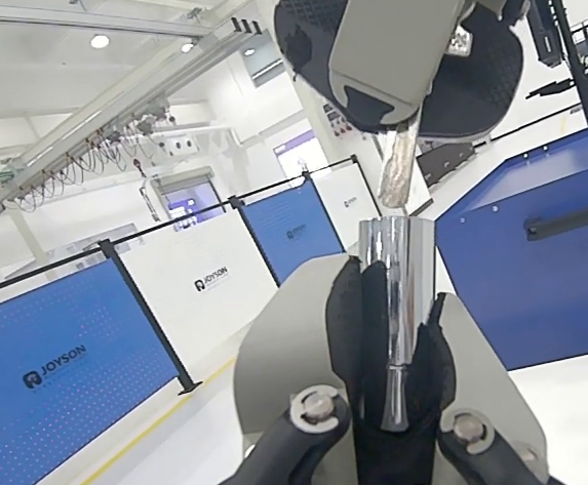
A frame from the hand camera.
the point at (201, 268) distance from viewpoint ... 4.24 m
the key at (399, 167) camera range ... 0.12 m
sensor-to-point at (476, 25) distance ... 0.12 m
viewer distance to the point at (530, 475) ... 0.07 m
